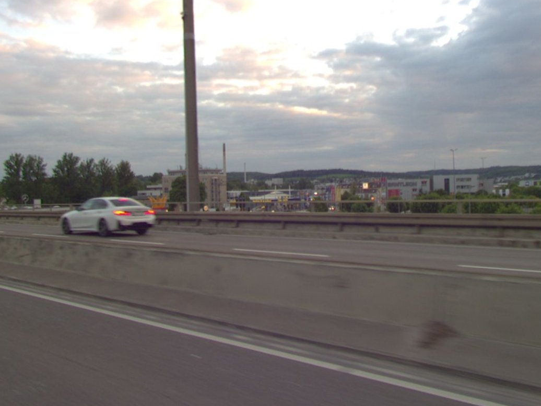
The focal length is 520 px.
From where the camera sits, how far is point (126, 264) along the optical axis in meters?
8.82

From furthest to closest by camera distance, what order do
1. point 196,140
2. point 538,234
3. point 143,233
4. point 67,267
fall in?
1. point 196,140
2. point 143,233
3. point 538,234
4. point 67,267

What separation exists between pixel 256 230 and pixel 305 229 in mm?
2178

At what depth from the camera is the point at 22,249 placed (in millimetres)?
11534

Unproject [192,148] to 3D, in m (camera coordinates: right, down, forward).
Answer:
(-4.45, -3.08, 29.97)

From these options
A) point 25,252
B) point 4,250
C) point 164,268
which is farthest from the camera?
point 4,250

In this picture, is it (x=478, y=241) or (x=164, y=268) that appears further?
(x=478, y=241)

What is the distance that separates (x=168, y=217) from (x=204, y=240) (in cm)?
224

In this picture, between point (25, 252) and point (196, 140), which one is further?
point (196, 140)

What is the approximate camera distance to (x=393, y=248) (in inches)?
524

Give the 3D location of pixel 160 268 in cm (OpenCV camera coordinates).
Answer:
(-173, 100, 821)

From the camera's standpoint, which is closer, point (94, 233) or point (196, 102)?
point (94, 233)

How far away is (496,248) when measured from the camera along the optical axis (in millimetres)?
12862

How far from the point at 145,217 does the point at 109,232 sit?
5.87 ft

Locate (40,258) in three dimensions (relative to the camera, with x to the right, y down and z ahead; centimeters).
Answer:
(-475, 111, 1086)

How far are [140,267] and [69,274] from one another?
2106 mm

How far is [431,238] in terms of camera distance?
14.5 meters

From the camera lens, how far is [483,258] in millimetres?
10622

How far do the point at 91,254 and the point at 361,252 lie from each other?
20.2ft

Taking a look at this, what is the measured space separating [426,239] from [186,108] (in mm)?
18989

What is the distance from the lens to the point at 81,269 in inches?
381

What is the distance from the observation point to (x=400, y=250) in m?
12.9

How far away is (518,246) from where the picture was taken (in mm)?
12958
